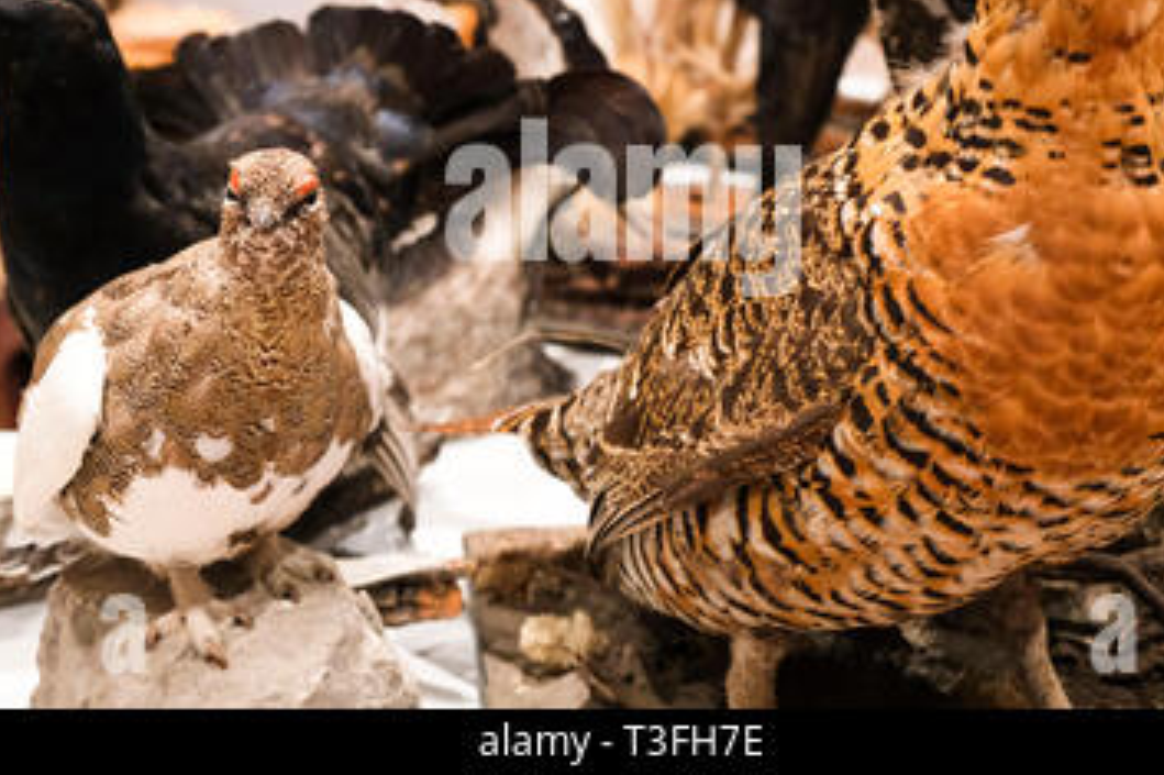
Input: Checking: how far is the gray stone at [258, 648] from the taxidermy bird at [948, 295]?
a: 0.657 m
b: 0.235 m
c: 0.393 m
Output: c
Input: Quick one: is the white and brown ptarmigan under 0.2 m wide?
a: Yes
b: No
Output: a
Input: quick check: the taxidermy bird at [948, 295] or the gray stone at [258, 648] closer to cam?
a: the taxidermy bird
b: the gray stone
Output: a
